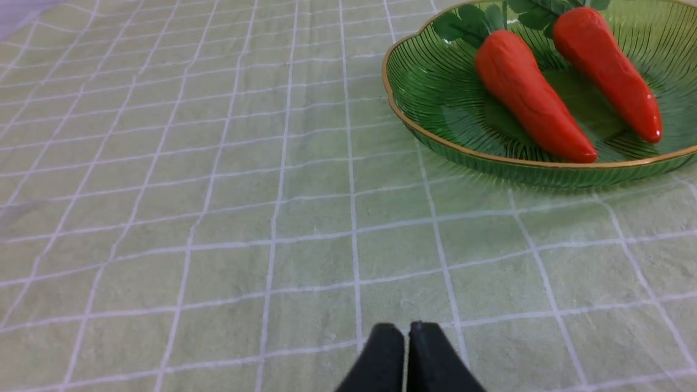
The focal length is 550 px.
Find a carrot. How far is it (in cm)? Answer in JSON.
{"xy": [506, 65], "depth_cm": 38.7}
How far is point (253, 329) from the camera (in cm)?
27.9
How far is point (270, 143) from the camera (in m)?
0.407
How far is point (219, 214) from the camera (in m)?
0.351
